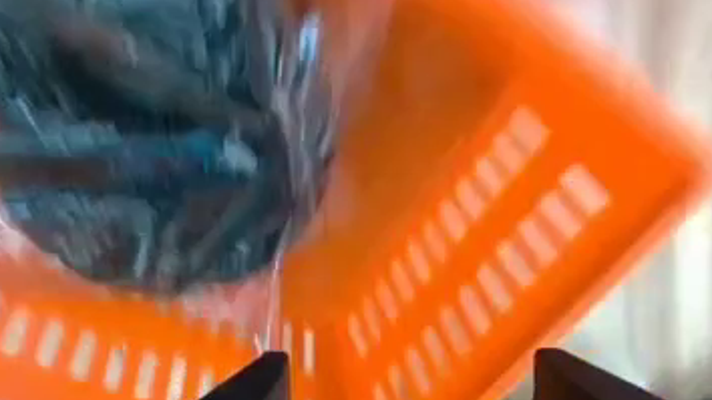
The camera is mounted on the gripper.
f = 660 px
fingertip approach distance the orange basket at pixel <523, 171> ... 5 cm
fingertip centering move for the orange basket at pixel <523, 171> ... Right 3 cm / up 2 cm
